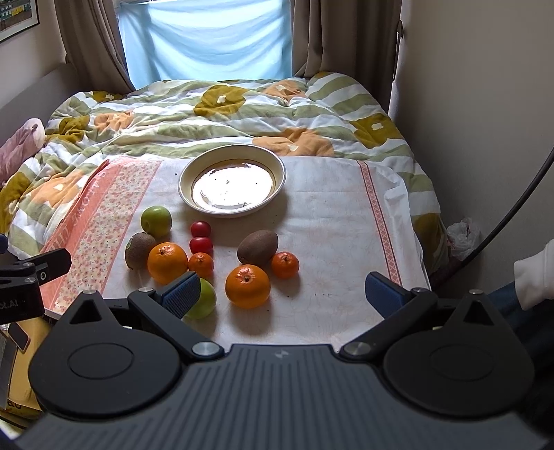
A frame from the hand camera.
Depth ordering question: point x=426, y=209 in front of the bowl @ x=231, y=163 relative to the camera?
No
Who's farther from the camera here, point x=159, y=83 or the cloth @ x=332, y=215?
Farther: point x=159, y=83
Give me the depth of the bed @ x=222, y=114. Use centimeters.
Approximately 102.5 cm.
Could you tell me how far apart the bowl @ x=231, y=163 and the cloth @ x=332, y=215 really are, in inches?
9.4 in or so.
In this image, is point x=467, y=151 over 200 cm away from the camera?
No
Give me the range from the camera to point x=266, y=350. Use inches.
About 2.3 in from the camera.
